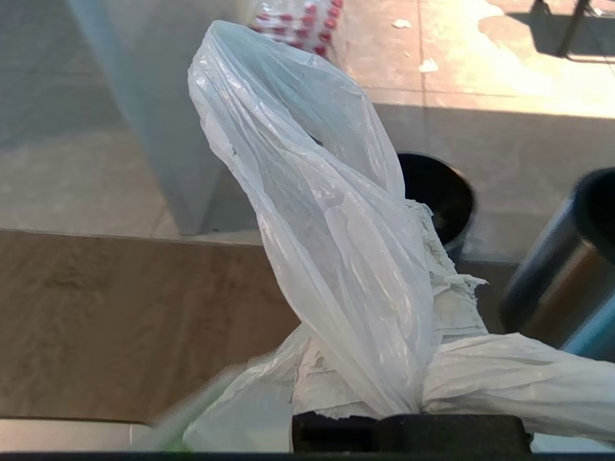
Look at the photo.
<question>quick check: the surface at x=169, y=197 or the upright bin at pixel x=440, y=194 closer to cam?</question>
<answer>upright bin at pixel x=440, y=194</answer>
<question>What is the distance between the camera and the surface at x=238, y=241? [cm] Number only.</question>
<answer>96.0</answer>
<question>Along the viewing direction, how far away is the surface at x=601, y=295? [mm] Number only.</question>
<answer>573</answer>
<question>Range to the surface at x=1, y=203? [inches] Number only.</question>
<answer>42.2</answer>
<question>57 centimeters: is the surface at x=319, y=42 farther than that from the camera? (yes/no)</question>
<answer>yes</answer>
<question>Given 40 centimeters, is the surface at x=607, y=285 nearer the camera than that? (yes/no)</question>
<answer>no</answer>
